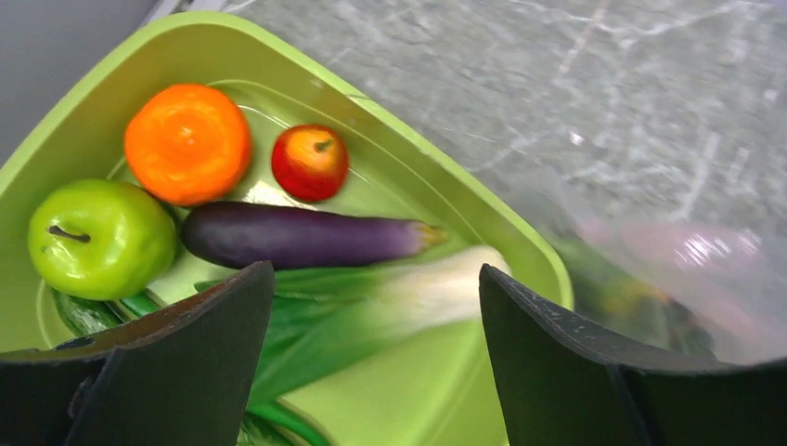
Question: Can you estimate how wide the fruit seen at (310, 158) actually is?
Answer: 5 cm

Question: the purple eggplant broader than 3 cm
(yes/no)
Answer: Yes

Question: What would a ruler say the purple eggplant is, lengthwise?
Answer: 18 cm

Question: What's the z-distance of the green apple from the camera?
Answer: 24 cm

